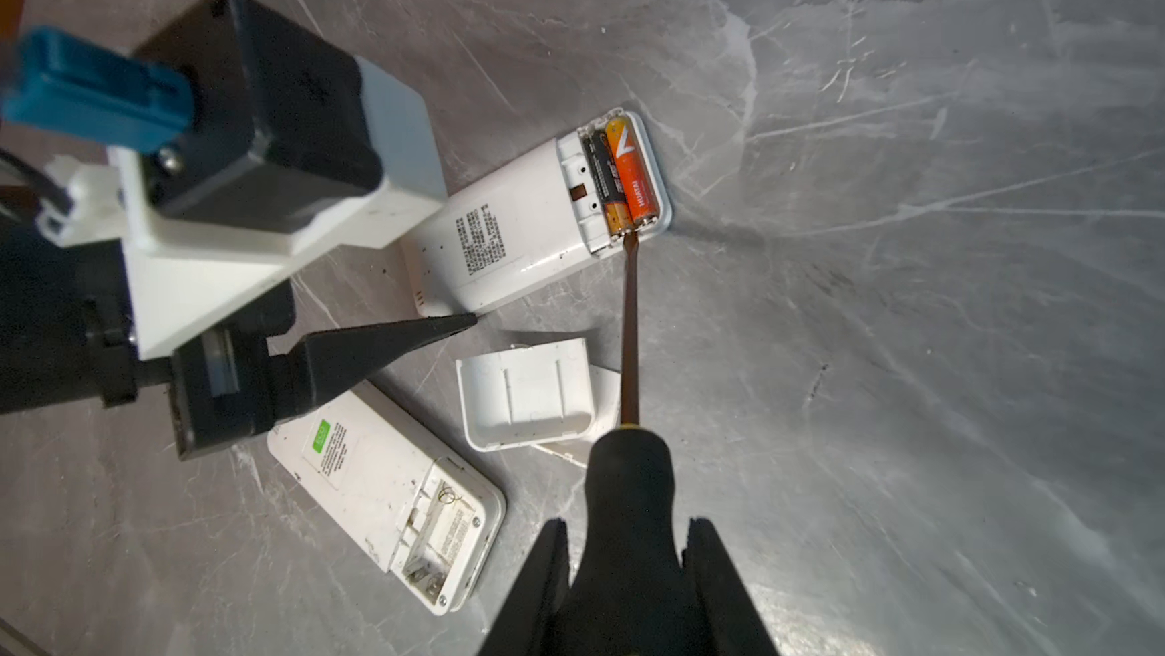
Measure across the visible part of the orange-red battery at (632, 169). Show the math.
Physical span ≈ 4.5 cm
Edge pixels: (616, 117), (648, 222)
Apparent span = √((648 - 616)² + (222 - 117)²) = 110 px
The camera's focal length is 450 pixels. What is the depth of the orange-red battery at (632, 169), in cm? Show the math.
Depth = focal length · physical span / apparent span = 450 · 4.5 / 110 = 18.4 cm
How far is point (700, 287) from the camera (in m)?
0.182
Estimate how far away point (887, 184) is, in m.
0.162
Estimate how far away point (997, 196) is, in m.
0.150
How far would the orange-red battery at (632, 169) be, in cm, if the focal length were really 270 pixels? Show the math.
Depth = focal length · physical span / apparent span = 270 · 4.5 / 110 = 11.0 cm
